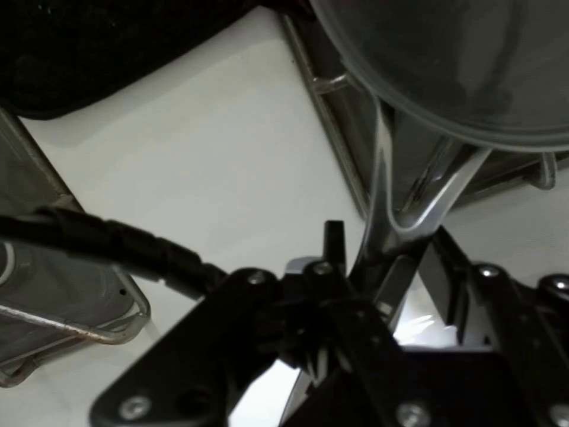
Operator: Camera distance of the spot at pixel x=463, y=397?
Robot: Depth: 8.3 cm.
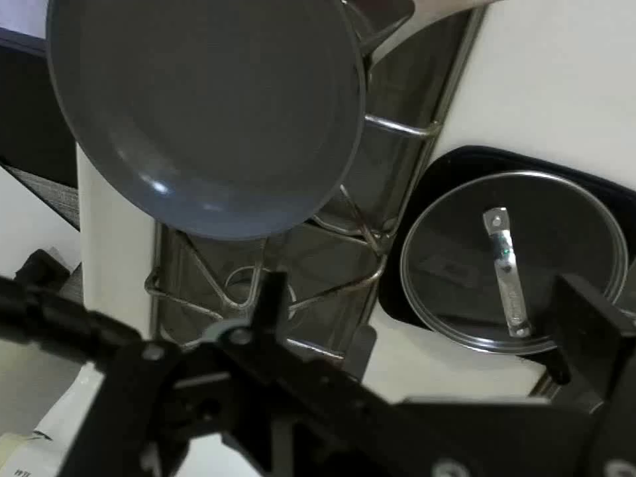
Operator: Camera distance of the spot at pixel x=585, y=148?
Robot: Depth: 33.5 cm.
